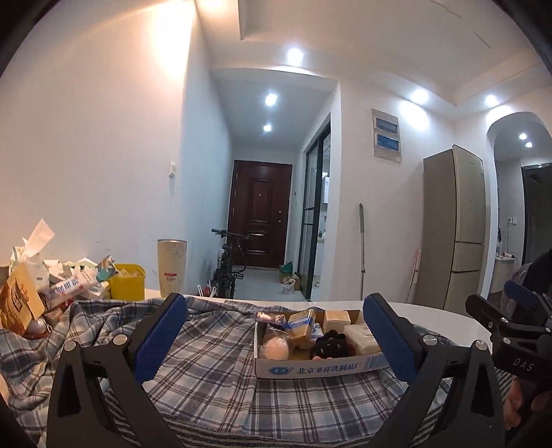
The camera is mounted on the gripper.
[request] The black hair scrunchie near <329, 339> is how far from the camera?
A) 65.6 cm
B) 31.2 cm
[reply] B
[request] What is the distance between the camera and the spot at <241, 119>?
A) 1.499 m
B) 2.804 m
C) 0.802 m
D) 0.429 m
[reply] B
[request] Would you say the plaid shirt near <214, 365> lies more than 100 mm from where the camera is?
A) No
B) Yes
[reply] B
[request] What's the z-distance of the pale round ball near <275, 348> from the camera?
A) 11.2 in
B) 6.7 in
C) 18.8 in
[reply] A
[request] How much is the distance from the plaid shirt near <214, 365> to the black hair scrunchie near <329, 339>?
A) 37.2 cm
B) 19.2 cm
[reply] B
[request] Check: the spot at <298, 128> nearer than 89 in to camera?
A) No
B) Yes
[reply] A
